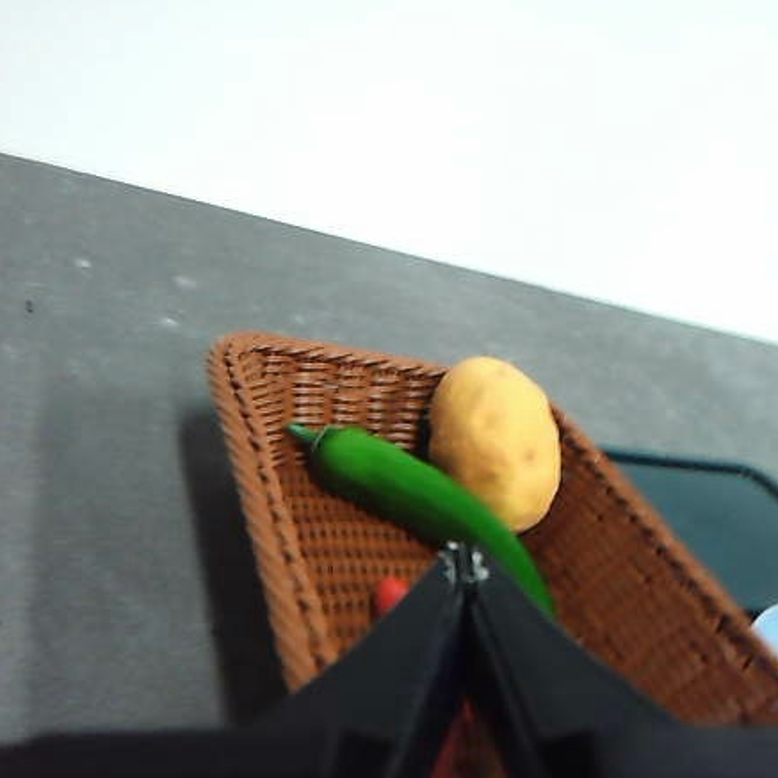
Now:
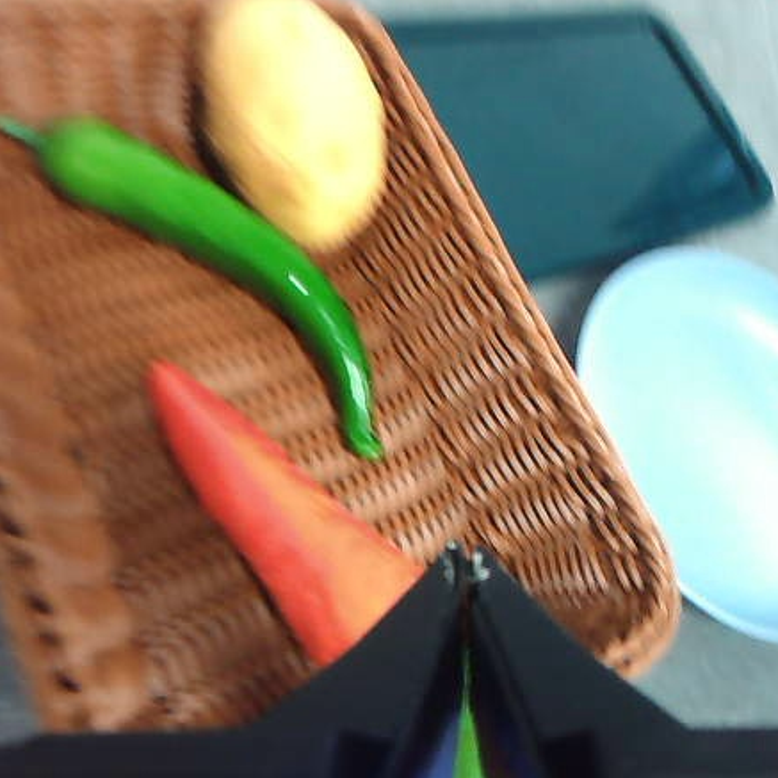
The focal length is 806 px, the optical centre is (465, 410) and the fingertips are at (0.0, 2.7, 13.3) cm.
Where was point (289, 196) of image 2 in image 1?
[493, 477]
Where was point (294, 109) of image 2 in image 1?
[500, 416]
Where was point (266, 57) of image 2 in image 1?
[483, 385]
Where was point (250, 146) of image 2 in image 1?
[466, 442]
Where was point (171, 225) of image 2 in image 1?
[404, 491]
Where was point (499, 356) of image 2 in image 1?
[671, 608]
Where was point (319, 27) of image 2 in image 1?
[519, 377]
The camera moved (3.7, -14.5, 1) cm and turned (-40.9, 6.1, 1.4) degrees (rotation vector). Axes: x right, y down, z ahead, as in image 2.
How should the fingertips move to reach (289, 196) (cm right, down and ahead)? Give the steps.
Same point in image 1: (493, 477)
Lens distortion: small
With the camera's turn undone = (493, 477) rotated by (40.9, -6.1, -1.4) degrees = (393, -180)
Shift in y = -180 - 196 = -376 px
Pixels from centre = -180 - 410 = -590 px
Depth = (focal length * move down - pixels from centre * move ahead) / shift = (806 * (-14.5) - (-590) * 1) / (-376) = (-11687 - (-590)) / (-376) = -11097 / (-376) = 29.5 cm
Right of the camera = (x - centre x) * depth / focal length = (289 - 465) * 29.5 / 806 = -6.4 cm
Down from the camera = (y - centre y) * depth / focal length = (196 - 410) * 29.5 / 806 = -7.8 cm
Offset = (right, down, depth) - fingertips = (-6.4, -7.8, 29.5) - (0.0, 2.7, 13.3) = (-6.4, -10.5, 16.2) cm
Would the fingertips close on that exact spot? no
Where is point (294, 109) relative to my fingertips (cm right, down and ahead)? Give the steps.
Same point in image 1: (500, 416)
Lens distortion: small
With the camera's turn undone = (500, 416) rotated by (40.9, -6.1, -1.4) degrees = (398, -279)
Shift in y = -279 - 109 = -388 px
Pixels from centre = -279 - 410 = -689 px
Depth = (focal length * move down - pixels from centre * move ahead) / shift = (806 * (-14.5) - (-689) * 1) / (-388) = (-11687 - (-689)) / (-388) = -10998 / (-388) = 28.3 cm
Right of the camera = (x - centre x) * depth / focal length = (294 - 465) * 28.3 / 806 = -6.0 cm
Down from the camera = (y - centre y) * depth / focal length = (109 - 410) * 28.3 / 806 = -10.6 cm
Offset = (right, down, depth) - fingertips = (-6.0, -10.6, 28.3) - (0.0, 2.7, 13.3) = (-6.0, -13.3, 15.0) cm
Would the fingertips close on that exact spot? no
